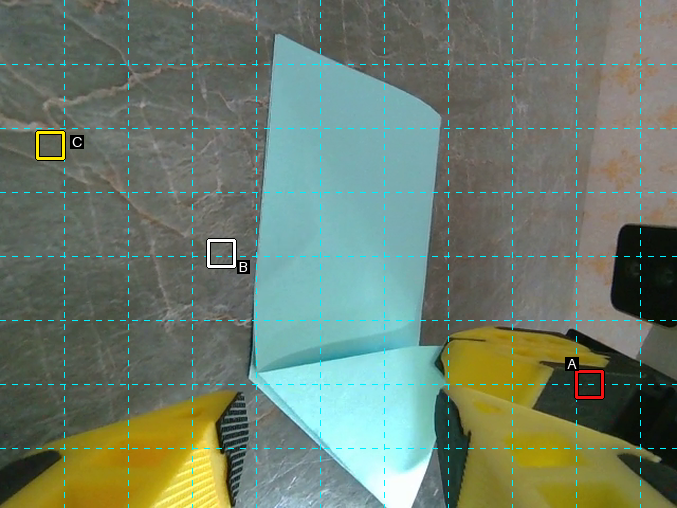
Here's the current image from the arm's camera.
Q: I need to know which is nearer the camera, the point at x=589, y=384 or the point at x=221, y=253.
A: The point at x=221, y=253 is in front.
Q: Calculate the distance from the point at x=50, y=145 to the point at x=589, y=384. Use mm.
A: It's about 175 millimeters.
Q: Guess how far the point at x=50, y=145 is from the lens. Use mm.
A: Looks like 77 millimeters.
